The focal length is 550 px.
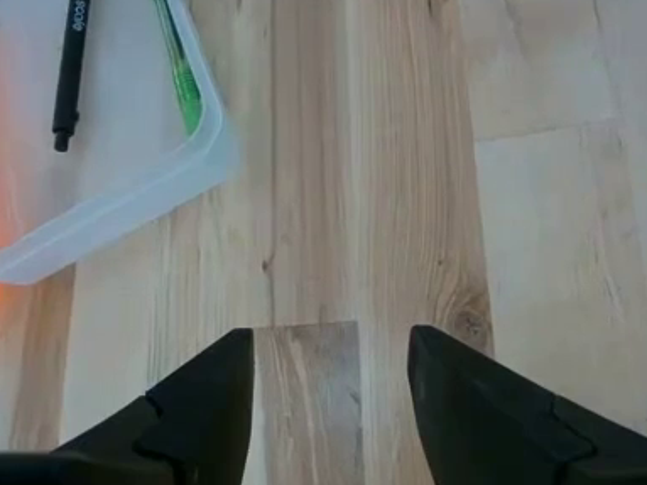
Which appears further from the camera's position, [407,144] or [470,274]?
[407,144]

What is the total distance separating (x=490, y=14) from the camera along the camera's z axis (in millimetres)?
207

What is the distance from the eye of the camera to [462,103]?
0.660 feet

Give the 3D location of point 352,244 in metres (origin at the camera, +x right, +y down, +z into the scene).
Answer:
(0.010, 0.001, 0.200)

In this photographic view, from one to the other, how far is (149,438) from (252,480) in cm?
14.0

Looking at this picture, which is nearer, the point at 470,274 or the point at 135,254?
the point at 470,274

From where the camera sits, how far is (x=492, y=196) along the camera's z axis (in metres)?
0.188

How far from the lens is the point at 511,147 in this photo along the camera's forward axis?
19.1 cm

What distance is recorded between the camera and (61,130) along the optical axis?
0.254m

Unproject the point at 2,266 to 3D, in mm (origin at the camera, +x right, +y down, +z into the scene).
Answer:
(-136, 10, 221)

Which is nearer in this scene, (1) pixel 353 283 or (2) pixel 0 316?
(1) pixel 353 283

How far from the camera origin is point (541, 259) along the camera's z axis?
0.581 feet

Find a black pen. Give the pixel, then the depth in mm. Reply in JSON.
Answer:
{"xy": [71, 51], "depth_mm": 265}

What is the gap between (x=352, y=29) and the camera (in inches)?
8.92

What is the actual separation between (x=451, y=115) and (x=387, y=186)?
0.034m

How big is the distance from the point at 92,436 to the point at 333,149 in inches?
6.50

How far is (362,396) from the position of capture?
18.4cm

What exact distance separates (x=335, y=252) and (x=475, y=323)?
0.055 meters
